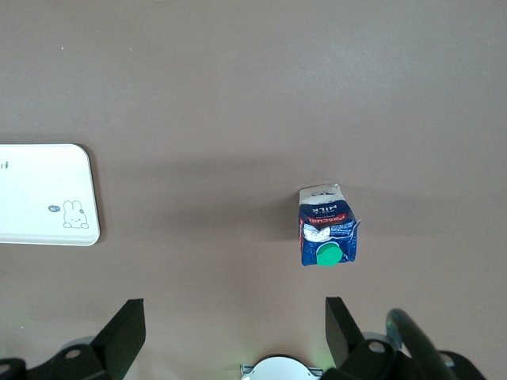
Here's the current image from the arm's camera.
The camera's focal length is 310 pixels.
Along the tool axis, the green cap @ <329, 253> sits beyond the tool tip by 22.6 cm.
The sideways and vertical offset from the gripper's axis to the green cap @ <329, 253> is 10.9 cm right and 4.7 cm down.
